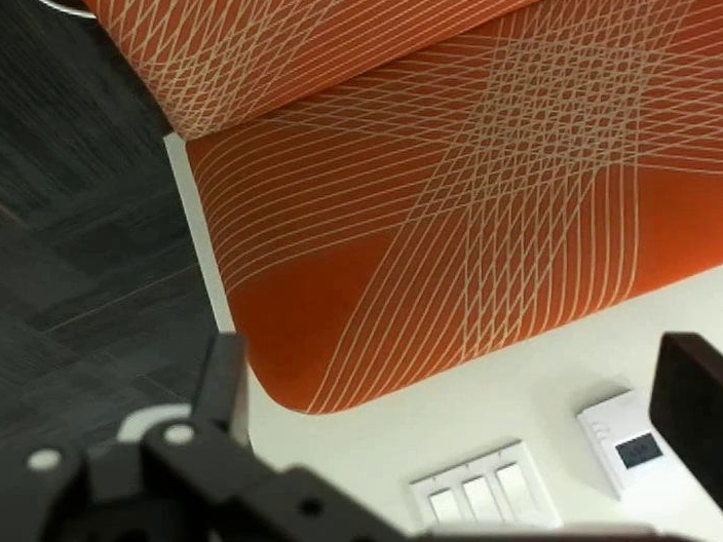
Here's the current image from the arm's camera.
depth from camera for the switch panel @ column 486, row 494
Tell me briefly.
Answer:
Looking through the camera, the switch panel @ column 486, row 494 is about 97.2 cm away.
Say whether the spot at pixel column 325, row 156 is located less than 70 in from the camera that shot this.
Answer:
Yes
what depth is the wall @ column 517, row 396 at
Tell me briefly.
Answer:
The wall @ column 517, row 396 sits 99.4 cm from the camera.
